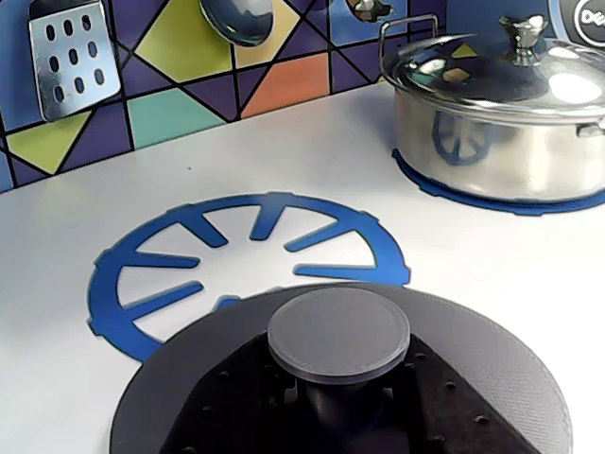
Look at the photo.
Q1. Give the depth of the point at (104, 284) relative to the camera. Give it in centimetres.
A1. 17.9

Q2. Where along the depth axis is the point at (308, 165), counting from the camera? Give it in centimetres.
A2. 25.1

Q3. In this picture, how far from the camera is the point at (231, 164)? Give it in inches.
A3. 10.1

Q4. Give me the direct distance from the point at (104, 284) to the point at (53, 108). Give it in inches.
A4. 3.8

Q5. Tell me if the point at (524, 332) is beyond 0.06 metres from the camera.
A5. Yes

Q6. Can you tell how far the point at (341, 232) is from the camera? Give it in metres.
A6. 0.201

